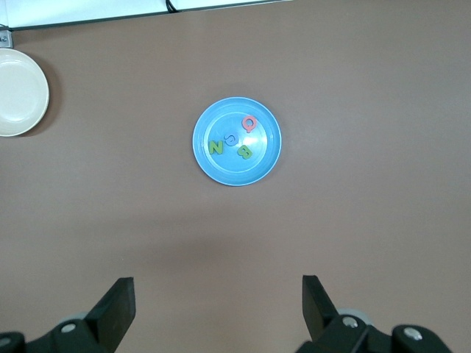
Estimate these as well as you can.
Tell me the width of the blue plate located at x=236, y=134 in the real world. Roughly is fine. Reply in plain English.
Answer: Looks like 197 mm.
